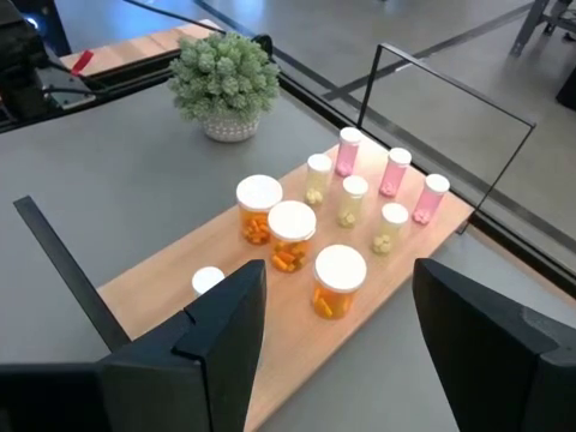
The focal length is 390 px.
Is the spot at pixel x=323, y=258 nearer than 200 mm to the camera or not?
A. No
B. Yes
A

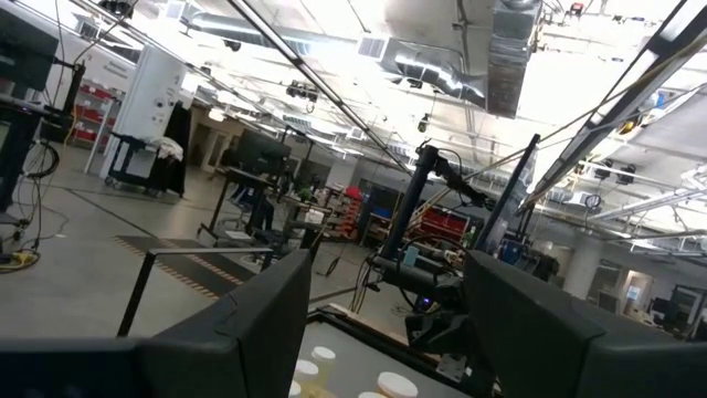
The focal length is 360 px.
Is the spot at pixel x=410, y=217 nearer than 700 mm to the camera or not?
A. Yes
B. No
B

